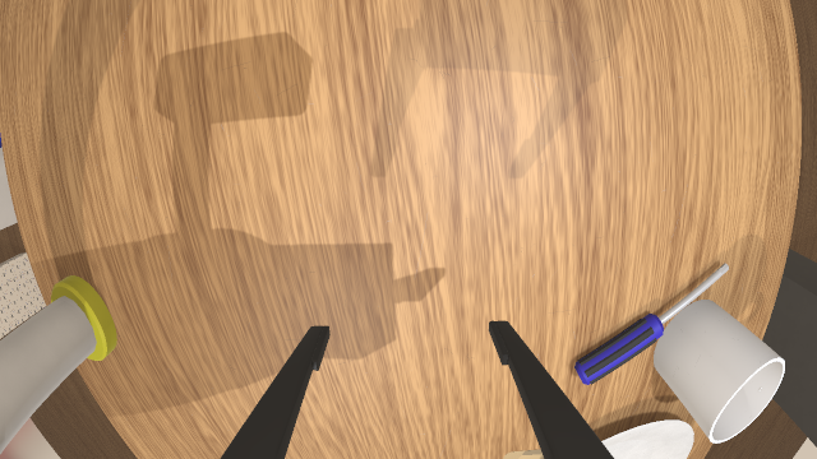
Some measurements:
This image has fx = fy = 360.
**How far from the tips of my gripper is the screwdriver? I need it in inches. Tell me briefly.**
Estimated at 7.4 inches.

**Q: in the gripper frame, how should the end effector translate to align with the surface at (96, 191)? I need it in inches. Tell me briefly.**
Translate 10.1 inches to the left and 2.0 inches up.

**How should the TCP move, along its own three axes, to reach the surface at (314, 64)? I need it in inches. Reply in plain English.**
2.1 inches to the left, 4.8 inches up and 3.1 inches forward in the gripper frame.

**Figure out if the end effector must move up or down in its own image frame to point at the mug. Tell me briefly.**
Down, in the camera frame.

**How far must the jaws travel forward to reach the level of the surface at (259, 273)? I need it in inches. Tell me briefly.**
Approximately 3.3 inches.

